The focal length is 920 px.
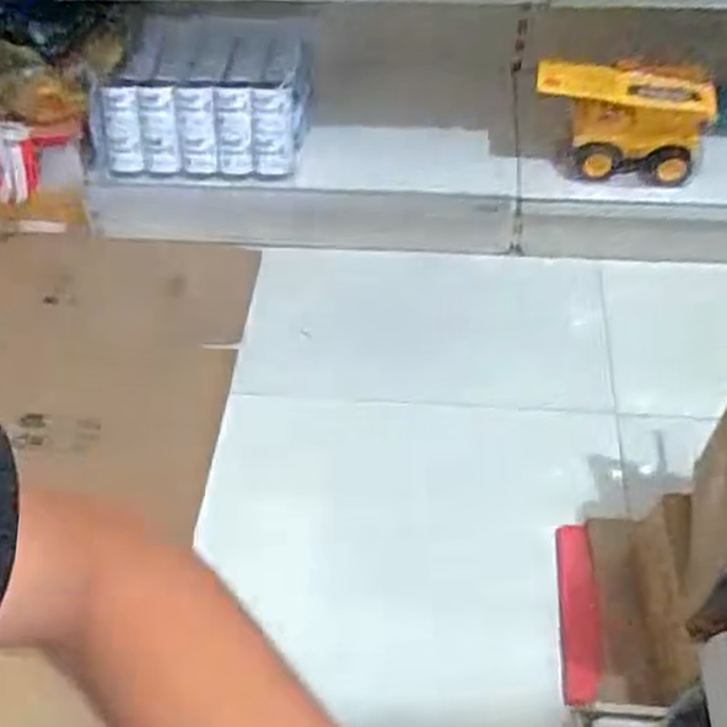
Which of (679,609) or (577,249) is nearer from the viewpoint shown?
(679,609)

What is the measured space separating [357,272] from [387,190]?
180mm

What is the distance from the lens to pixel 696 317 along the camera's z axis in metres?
1.905

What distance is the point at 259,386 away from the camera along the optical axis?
188.4cm

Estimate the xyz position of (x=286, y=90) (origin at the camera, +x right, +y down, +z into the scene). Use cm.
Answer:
(-14.7, -51.8, 174.5)

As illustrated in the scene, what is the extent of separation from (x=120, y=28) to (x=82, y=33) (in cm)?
7.2

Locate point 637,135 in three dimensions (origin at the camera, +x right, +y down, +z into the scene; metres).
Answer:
(0.501, -0.417, 1.705)

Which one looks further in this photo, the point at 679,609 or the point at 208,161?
the point at 208,161

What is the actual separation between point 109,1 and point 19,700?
3.875ft

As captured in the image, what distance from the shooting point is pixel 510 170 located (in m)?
1.805

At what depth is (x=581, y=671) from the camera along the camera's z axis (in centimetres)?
138.1

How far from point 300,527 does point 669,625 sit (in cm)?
92.0

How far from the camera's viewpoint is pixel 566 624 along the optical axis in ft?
4.932

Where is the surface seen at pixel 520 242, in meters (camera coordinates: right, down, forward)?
(0.315, -0.244, 1.873)

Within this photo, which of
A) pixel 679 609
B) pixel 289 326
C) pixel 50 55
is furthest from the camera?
pixel 289 326

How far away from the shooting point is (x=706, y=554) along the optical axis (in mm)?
1281

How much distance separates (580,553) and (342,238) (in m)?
0.788

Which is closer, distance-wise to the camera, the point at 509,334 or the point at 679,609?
the point at 679,609

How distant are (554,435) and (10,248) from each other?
1179 mm

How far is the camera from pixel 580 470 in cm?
175.7

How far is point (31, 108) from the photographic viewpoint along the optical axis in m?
1.764

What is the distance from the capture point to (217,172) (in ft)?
6.002

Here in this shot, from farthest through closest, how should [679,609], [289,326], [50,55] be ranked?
1. [289,326]
2. [50,55]
3. [679,609]
